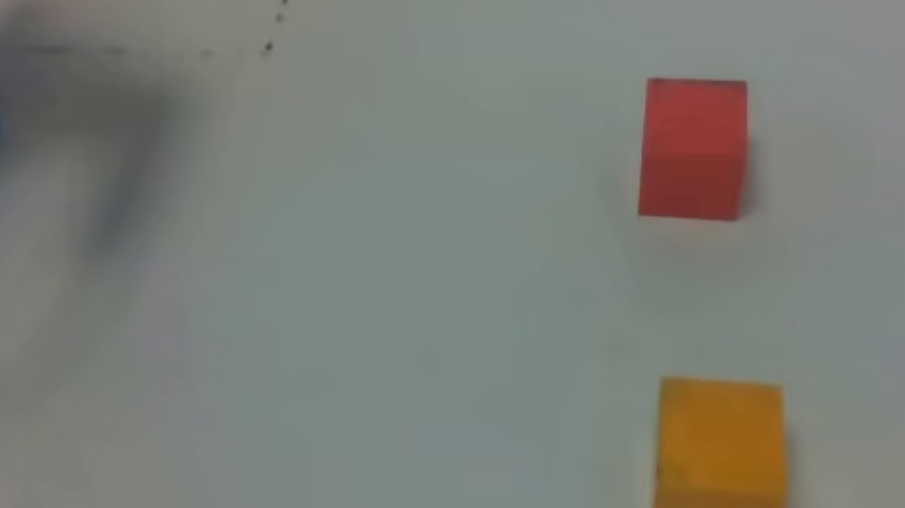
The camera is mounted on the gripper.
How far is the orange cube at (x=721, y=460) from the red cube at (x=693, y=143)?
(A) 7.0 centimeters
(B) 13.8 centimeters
B
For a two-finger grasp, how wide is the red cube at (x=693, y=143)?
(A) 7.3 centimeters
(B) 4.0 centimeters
B
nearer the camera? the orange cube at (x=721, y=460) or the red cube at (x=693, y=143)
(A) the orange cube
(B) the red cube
A
